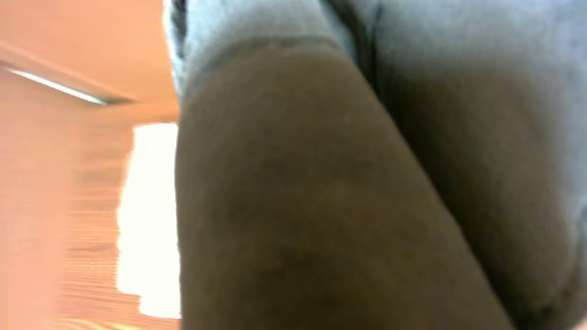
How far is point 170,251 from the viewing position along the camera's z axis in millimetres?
399

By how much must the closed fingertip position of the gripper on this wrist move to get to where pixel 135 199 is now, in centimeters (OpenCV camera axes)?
(-22.1, 1.3, 31.7)

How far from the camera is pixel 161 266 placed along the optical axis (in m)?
0.39

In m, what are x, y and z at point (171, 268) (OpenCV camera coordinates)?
(-0.162, 0.134, 0.389)

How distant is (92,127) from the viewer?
0.56 m

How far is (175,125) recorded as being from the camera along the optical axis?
1.423 ft

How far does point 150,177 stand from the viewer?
0.42 m

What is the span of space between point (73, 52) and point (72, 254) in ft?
1.12

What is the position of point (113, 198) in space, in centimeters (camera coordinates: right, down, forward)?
(-31.1, 5.6, 50.7)

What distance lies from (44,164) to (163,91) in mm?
253

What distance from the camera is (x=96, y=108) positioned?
0.56m

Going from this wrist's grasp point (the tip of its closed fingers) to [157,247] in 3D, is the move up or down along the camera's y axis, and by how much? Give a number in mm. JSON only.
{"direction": "down", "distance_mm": 75}

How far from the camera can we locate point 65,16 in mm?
319

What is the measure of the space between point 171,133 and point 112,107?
20.9cm

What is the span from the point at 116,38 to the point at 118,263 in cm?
34.3

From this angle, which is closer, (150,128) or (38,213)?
(150,128)

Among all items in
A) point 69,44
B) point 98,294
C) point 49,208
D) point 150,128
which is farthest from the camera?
point 49,208

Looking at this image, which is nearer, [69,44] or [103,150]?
[69,44]

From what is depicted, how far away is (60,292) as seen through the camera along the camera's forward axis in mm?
510

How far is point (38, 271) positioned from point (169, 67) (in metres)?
0.42

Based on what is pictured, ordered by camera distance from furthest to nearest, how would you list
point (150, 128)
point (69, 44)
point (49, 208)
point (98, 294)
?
point (49, 208), point (98, 294), point (150, 128), point (69, 44)

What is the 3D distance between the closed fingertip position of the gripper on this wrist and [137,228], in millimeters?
374

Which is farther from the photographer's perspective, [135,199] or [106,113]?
[106,113]

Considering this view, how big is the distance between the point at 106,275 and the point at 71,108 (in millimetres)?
318

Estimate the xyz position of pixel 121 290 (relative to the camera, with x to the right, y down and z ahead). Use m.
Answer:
(-0.274, 0.197, 0.467)

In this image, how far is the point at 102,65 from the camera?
16.65 inches
